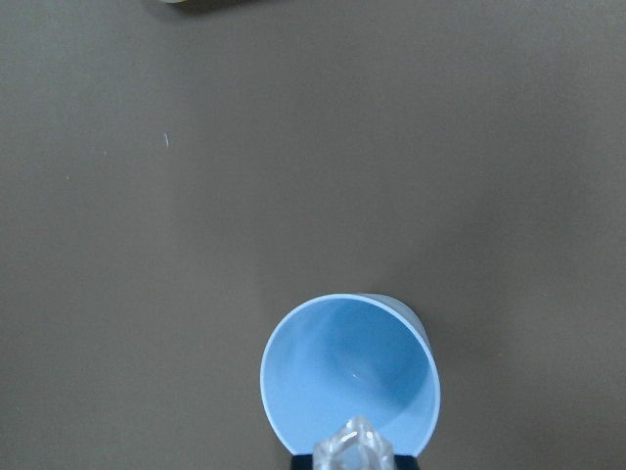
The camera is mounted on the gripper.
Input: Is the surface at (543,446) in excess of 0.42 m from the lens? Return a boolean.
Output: False
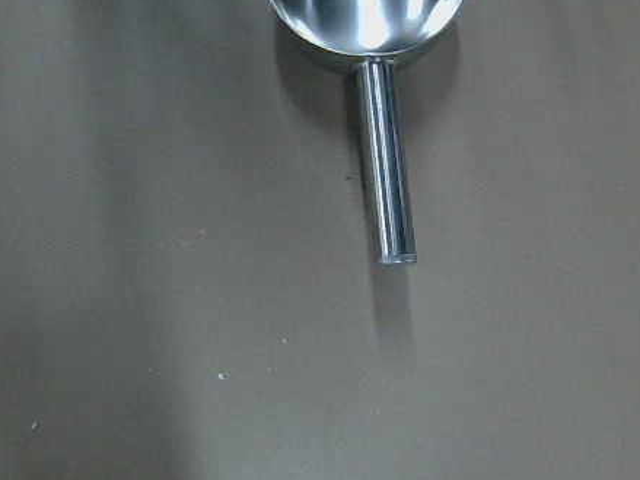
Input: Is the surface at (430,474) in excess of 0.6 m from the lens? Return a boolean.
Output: False
